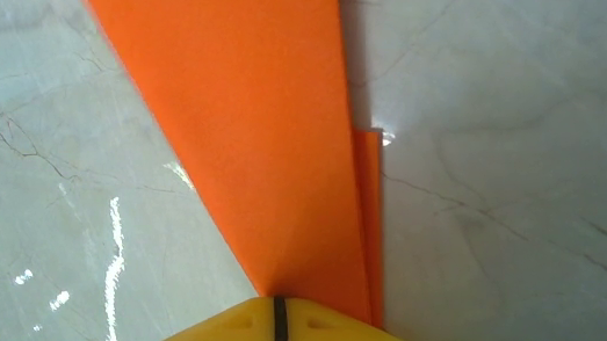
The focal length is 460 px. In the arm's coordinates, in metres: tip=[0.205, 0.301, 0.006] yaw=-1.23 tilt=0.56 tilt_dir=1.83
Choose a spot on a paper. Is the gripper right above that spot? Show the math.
Paper: at (247, 70)
Spot straight below the gripper: (288, 318)
Error right in the picture ~ -0.007 m
Error up in the picture ~ 0.052 m
Picture right, in the arm's axes = (cos(yaw), sin(yaw)) = (cos(-1.23), sin(-1.23)) = (0.334, -0.942)
Picture up, in the arm's axes = (-sin(yaw), cos(yaw)) = (0.942, 0.334)
Move = error right * picture right + error up * picture up = -0.007 * (0.334, -0.942) + 0.052 * (0.942, 0.334) = (0.047, 0.024) m
Goal = tip + move = (0.205, 0.301) + (0.047, 0.024) = (0.252, 0.325) m
Distance to move = sqrt(0.047**2 + 0.024**2) = 0.053 m
Lined up (within 0.02 m)? 0.053 >= 0.02, so no
